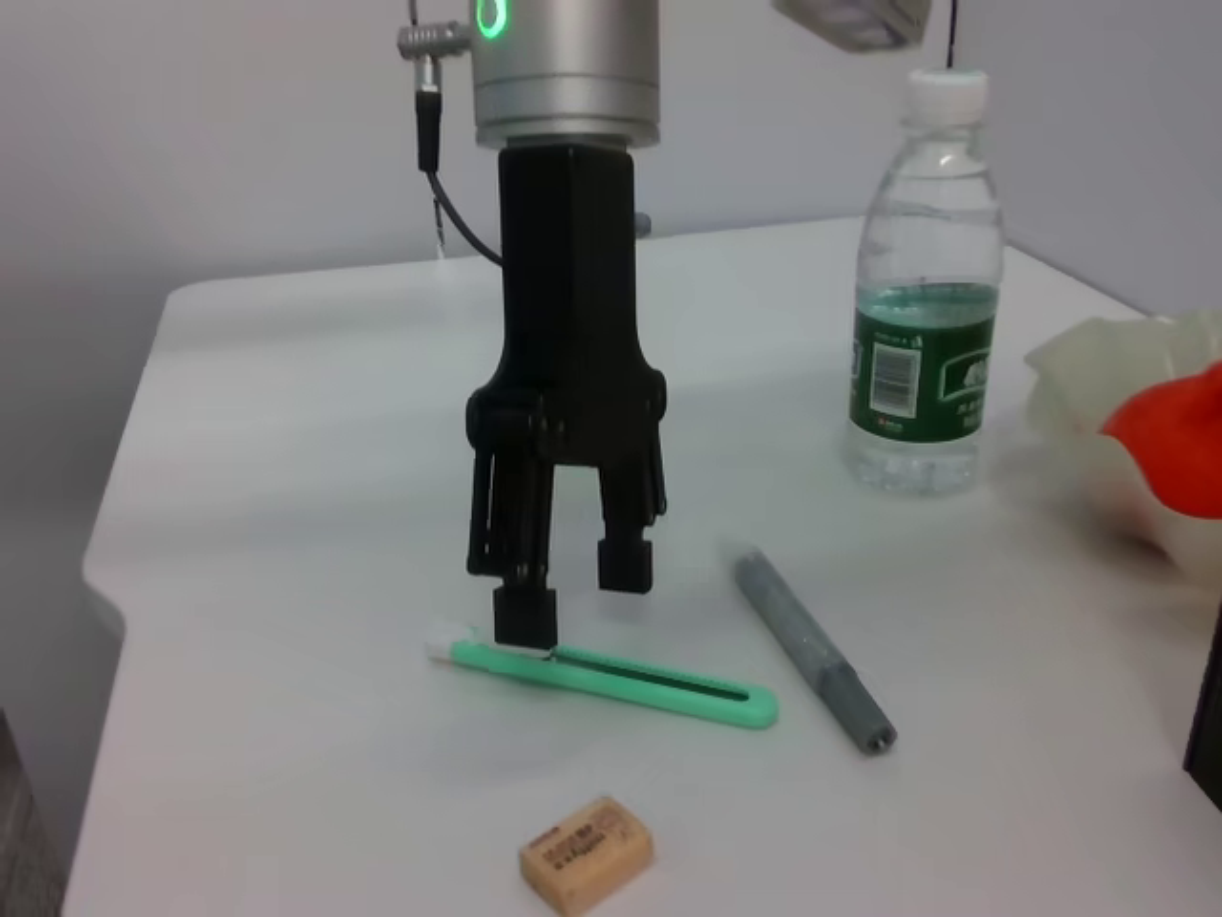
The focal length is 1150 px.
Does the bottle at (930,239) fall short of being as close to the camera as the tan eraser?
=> yes
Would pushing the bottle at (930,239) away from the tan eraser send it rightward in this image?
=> yes
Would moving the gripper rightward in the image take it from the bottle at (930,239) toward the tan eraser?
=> no
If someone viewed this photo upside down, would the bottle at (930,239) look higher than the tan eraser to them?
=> no
